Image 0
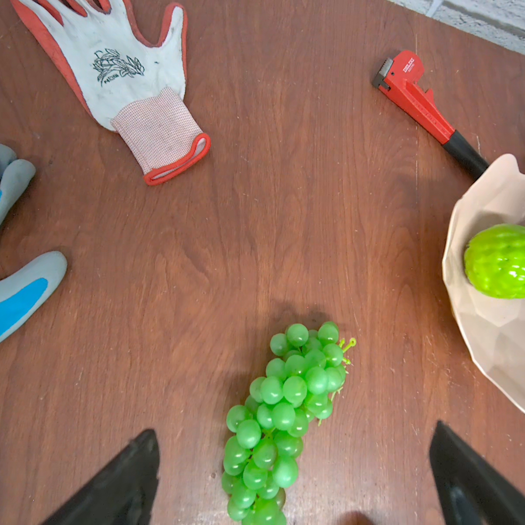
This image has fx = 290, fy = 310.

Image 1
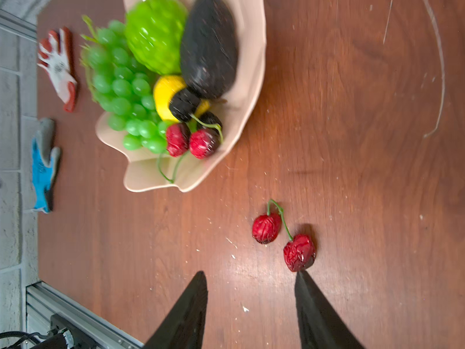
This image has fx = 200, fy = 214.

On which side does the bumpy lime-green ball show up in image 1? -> left
